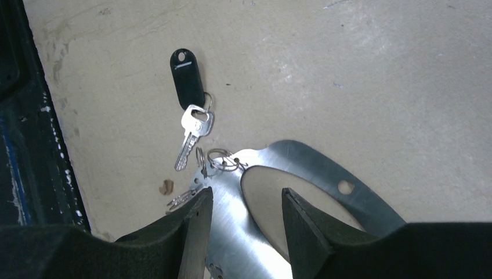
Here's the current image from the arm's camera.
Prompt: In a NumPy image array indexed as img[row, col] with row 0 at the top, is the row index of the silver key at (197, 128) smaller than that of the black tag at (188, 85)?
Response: No

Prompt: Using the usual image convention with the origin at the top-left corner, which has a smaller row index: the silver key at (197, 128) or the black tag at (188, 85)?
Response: The black tag

